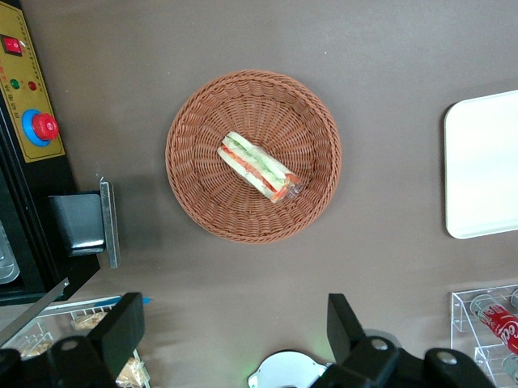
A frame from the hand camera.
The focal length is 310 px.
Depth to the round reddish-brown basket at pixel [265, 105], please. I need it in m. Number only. 0.538
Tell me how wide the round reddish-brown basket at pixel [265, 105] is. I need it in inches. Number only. 11.5
